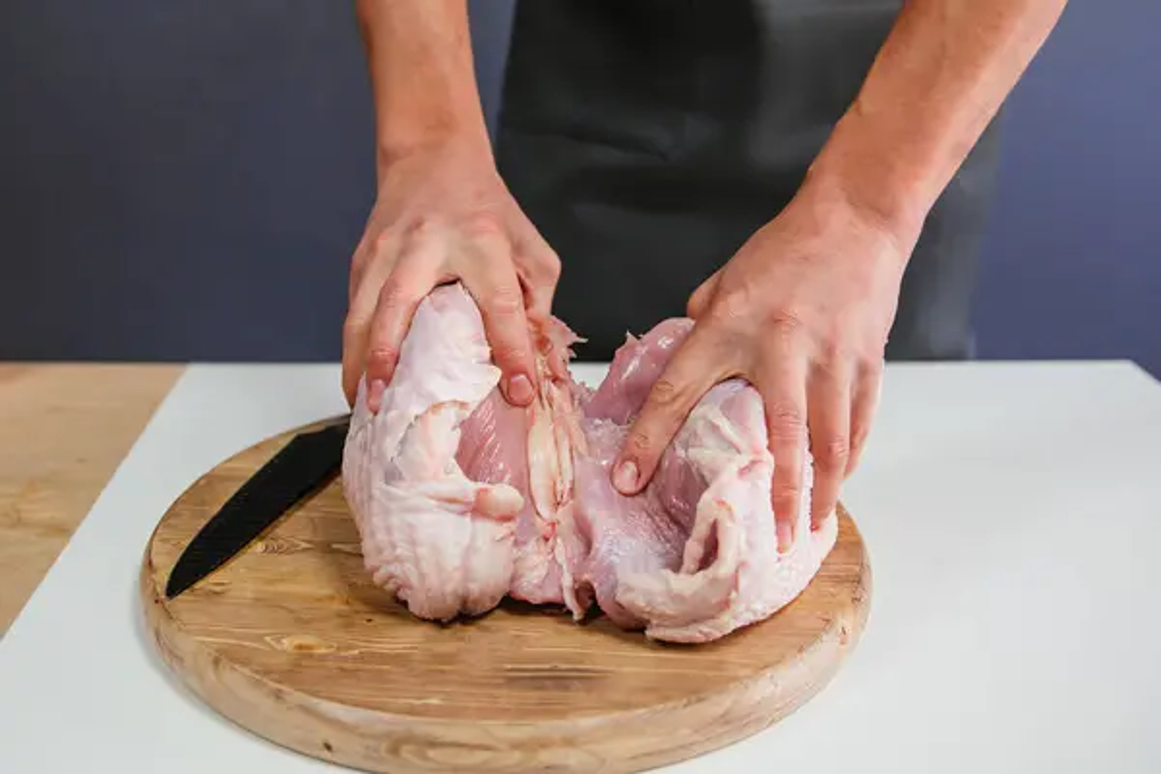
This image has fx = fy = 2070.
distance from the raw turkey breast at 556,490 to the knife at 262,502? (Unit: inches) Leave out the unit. 8.2
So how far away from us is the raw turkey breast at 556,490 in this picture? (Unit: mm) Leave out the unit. 1257
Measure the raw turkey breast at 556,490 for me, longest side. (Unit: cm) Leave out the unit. 28.7
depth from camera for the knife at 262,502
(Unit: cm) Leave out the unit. 133.9
